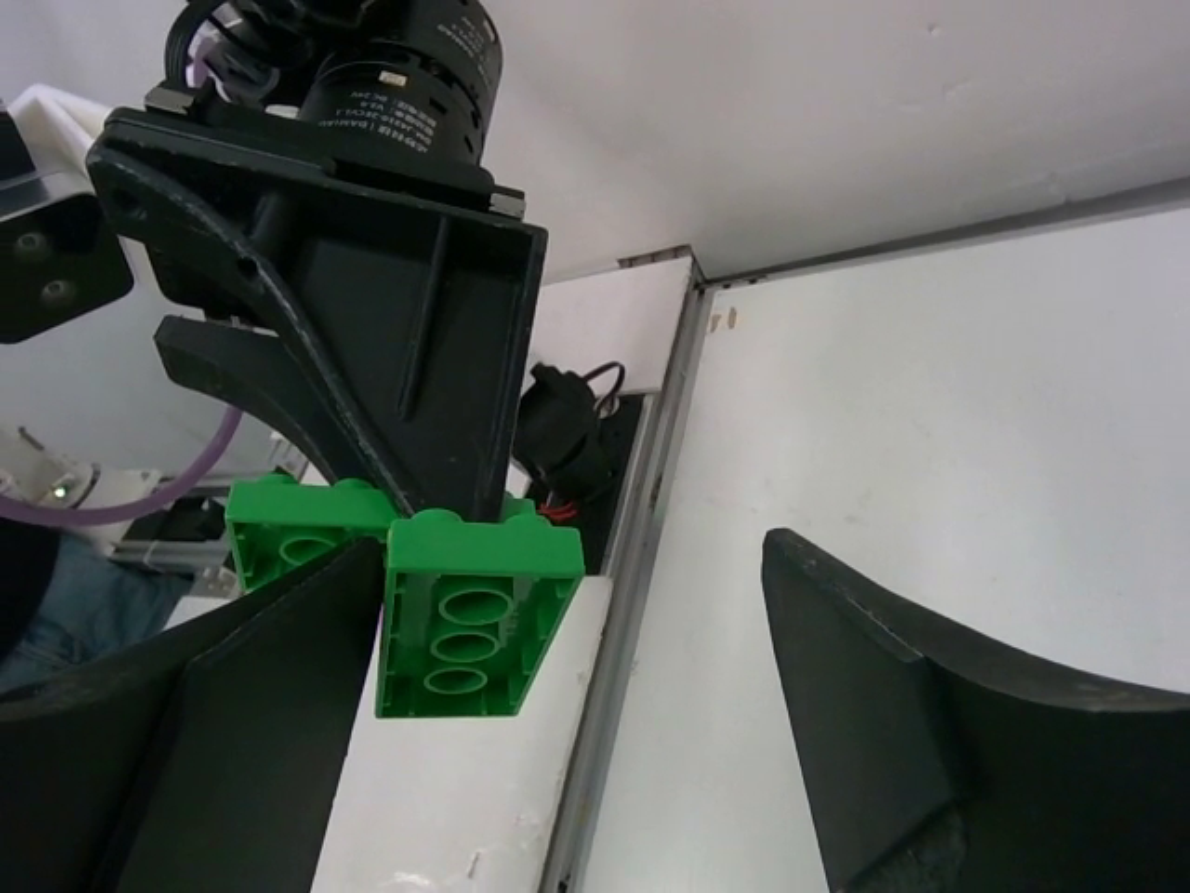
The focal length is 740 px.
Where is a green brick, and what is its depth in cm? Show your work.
Position in the image: (283, 521)
Opposite edges: (233, 540), (372, 488)
Apparent size = sqrt((372 - 233)**2 + (540 - 488)**2) = 148 px
Actual size ~ 2.9 cm
Distance = focal length * actual size / apparent size = 740 * 2.9 / 148 = 14.5 cm
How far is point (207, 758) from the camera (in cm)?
8.2
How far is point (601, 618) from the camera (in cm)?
61.6
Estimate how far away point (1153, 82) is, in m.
0.60
